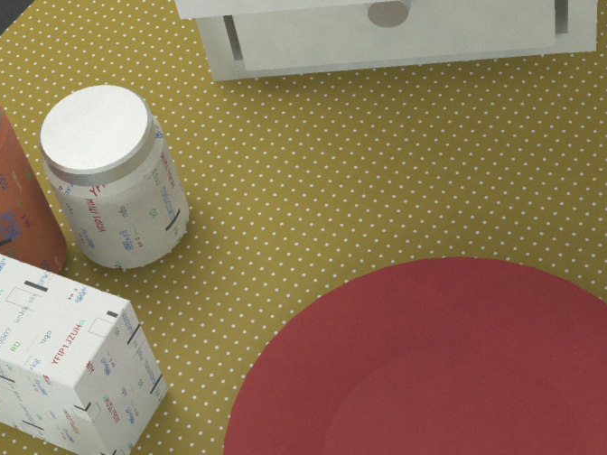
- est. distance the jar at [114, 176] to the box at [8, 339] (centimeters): 12
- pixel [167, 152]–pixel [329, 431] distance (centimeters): 19
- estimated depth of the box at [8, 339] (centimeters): 73
